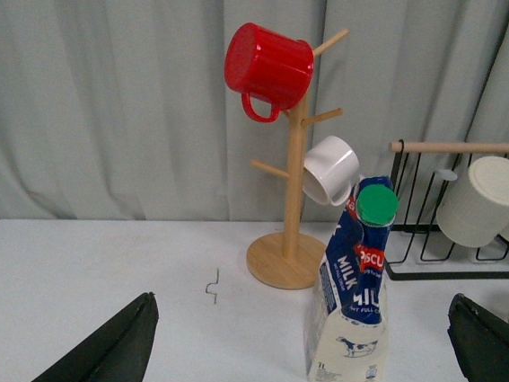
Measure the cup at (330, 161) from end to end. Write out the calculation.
True size ≈ 8.9 cm
Endpoints: (329, 203), (332, 136)
Size in the image = √((332 - 329)² + (203 - 136)²) = 67 px
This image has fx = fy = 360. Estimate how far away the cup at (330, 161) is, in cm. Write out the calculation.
Distance = focal length × true size / size in the image = 360 × 8.9 / 67 = 47.8 cm
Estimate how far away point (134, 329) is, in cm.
8.4
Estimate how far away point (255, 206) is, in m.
0.600
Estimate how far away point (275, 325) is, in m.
0.429
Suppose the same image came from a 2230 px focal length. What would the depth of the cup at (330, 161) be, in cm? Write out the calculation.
Distance = focal length × true size / size in the image = 2230 × 8.9 / 67 = 296.2 cm
